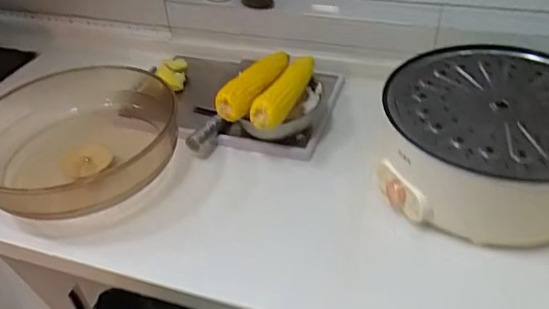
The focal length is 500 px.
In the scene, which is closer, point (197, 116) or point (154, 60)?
point (197, 116)

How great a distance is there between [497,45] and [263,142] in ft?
1.421

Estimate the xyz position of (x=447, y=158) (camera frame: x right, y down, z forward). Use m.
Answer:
(0.227, 0.005, 0.658)

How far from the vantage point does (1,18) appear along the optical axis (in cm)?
119.5

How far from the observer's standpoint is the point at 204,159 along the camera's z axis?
2.997ft

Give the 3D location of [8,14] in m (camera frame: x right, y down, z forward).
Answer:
(-0.639, -0.336, 1.203)

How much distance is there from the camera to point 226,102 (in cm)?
80.4

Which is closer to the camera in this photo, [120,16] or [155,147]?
[155,147]

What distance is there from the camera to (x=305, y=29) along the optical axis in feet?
3.383

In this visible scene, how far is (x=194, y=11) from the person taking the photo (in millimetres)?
1077

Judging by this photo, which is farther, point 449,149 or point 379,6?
point 379,6

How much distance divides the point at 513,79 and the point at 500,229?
25.5 cm

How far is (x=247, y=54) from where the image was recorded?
109.4cm

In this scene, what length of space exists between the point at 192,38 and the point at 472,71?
578 millimetres

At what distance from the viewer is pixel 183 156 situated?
908 millimetres

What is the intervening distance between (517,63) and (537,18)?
206 mm

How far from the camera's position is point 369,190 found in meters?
0.808

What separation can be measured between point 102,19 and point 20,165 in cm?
44.8

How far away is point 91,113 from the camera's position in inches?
36.99

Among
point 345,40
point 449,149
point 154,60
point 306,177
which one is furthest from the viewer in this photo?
point 154,60

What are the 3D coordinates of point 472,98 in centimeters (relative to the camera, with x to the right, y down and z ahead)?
(30.1, -8.5, 76.4)

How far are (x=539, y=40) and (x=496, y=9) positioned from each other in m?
0.134

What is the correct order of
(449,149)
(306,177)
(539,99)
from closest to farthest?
(449,149) < (539,99) < (306,177)
